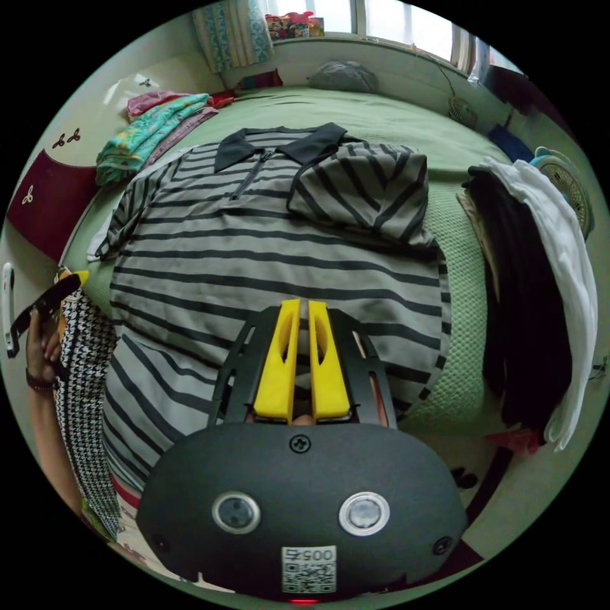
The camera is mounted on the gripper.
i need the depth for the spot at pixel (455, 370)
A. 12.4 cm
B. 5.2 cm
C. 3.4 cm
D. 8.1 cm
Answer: A
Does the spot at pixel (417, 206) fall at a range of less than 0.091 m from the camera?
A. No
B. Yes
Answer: A
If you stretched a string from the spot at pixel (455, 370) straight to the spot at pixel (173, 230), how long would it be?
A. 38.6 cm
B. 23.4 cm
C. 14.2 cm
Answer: A
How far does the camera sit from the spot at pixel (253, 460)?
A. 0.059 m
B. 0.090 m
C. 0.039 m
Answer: C
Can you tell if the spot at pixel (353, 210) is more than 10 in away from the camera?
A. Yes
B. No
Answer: B
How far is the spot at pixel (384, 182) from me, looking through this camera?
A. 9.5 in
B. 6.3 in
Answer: B
